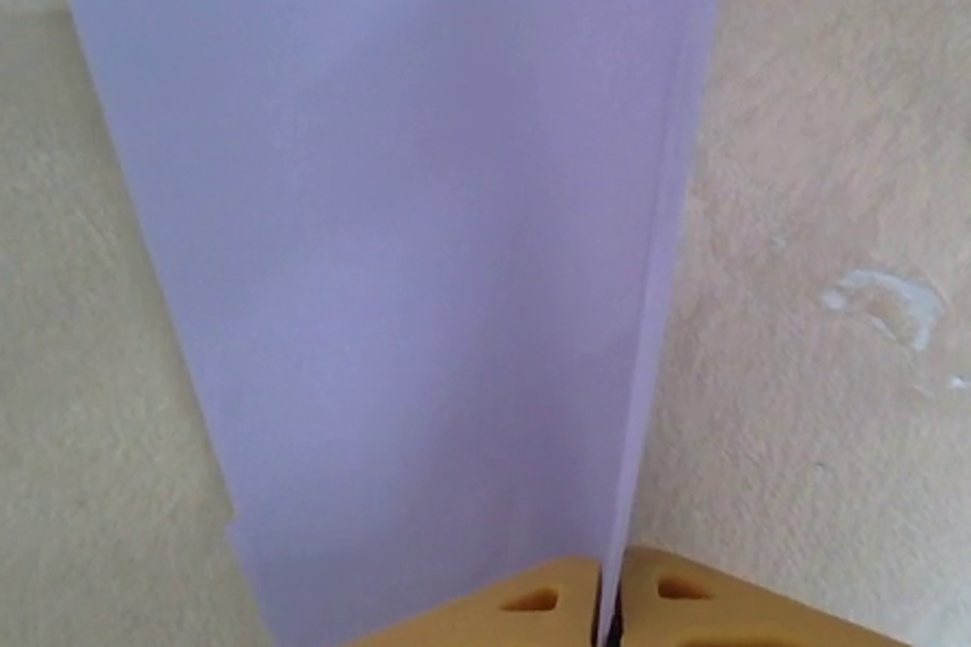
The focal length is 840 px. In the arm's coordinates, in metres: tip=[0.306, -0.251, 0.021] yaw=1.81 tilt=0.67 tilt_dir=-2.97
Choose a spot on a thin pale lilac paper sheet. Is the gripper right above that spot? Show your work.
Thin pale lilac paper sheet: pixel (411, 199)
Spot straight below the gripper: (600, 580)
Gap right in the image: about -0.024 m
Gap up in the image: about 0.044 m
Image right, in the arm's axes = (cos(yaw), sin(yaw)) = (cos(1.81), sin(1.81)) = (-0.237, 0.972)
Image up, in the arm's axes = (-sin(yaw), cos(yaw)) = (-0.972, -0.237)
Move = gap right * image right + gap up * image up = -0.024 * (-0.237, 0.972) + 0.044 * (-0.972, -0.237) = (-0.037, -0.034) m
Goal = tip + move = (0.306, -0.251) + (-0.037, -0.034) = (0.269, -0.285) m
Length of the move = sqrt((-0.037)^2 + (-0.034)^2) = 0.050 m
Lined up (within 0.02 m)? 0.050 >= 0.02, so no
